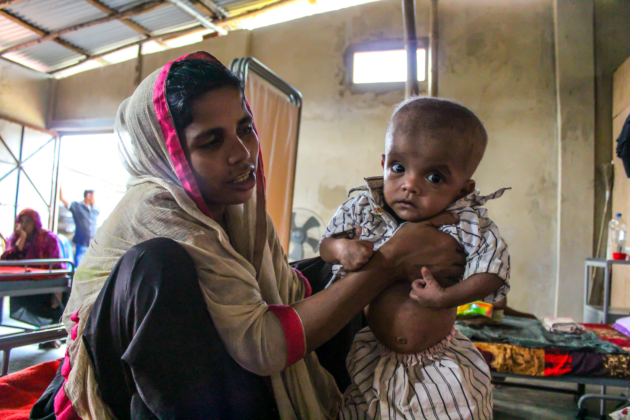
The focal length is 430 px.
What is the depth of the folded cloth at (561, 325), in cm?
301.0
